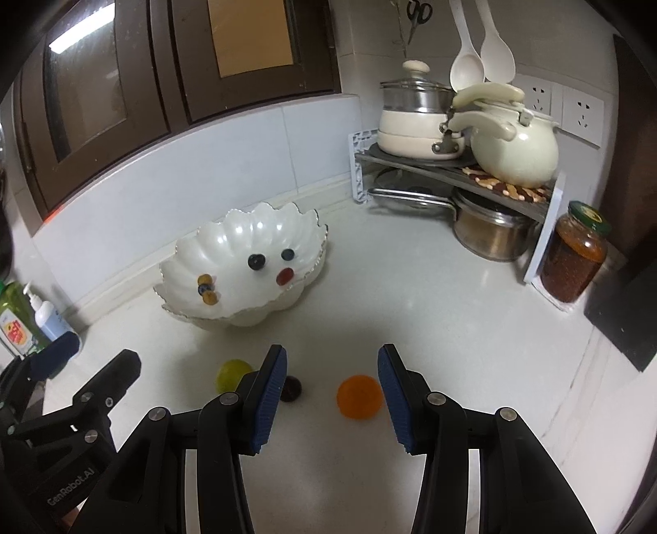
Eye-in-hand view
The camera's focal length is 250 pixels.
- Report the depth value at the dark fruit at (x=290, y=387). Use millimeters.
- I'd estimate 243 millimeters.
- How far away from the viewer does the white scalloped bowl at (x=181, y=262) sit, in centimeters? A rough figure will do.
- That's 39 centimeters.
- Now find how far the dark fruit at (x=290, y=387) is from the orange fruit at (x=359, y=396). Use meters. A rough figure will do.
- Roughly 0.07 meters.
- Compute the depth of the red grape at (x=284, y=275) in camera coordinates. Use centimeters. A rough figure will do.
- I'd estimate 37 centimeters.
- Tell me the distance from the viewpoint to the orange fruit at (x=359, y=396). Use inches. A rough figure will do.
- The orange fruit at (x=359, y=396) sits about 9 inches away.
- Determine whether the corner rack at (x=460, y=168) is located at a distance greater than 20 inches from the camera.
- No
